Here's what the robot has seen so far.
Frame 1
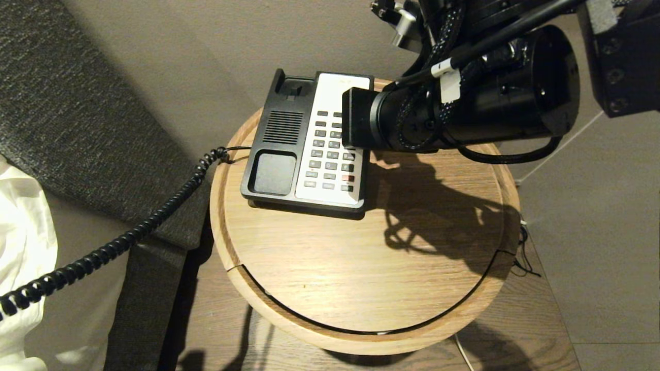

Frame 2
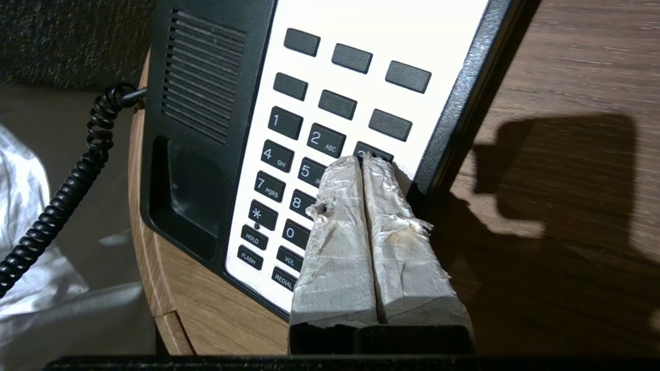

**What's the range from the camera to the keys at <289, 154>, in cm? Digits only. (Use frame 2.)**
13

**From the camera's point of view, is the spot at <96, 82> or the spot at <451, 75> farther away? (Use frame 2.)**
spot at <96, 82>

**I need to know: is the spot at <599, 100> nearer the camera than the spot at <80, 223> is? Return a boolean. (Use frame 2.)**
True

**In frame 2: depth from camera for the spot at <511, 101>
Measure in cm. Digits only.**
12

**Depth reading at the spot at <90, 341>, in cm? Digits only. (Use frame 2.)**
50

